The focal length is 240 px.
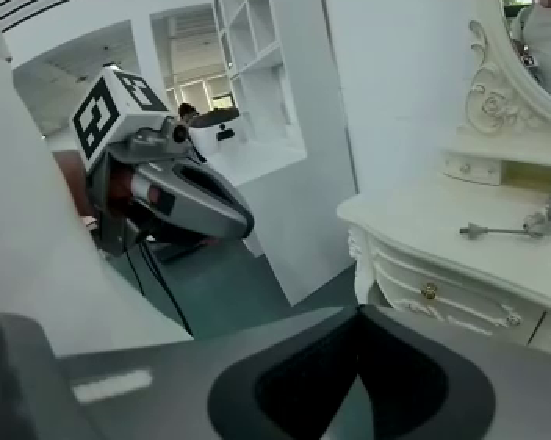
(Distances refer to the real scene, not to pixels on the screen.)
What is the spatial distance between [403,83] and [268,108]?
1.127m

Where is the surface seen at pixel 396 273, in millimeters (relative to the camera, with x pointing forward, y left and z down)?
(451, -248, 119)

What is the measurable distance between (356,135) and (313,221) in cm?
48.9

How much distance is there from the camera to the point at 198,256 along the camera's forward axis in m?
2.270

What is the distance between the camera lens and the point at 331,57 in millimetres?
940

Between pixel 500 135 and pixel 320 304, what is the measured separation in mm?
1188

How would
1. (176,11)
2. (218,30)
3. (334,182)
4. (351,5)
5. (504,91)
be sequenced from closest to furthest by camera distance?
(504,91), (351,5), (334,182), (218,30), (176,11)

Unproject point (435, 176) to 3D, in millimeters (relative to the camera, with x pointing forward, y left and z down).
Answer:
(544, -438, -120)

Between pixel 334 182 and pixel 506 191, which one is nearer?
pixel 506 191

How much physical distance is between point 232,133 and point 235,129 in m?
0.053

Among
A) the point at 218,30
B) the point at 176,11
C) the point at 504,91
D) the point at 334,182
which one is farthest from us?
the point at 176,11

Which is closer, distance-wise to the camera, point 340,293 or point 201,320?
point 340,293

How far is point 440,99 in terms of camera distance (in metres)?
0.544

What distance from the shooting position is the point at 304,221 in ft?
3.929

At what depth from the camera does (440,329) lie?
0.071 m

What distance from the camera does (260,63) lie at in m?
1.206

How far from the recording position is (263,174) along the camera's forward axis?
41.16 inches

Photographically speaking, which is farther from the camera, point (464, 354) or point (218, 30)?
point (218, 30)

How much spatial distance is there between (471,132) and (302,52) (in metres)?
0.784

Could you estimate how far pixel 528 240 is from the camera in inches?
9.78

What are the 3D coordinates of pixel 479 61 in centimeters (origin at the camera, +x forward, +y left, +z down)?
(36.3, -48.2, -40.7)

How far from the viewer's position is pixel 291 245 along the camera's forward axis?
121.5 cm

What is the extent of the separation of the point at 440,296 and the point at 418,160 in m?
0.573
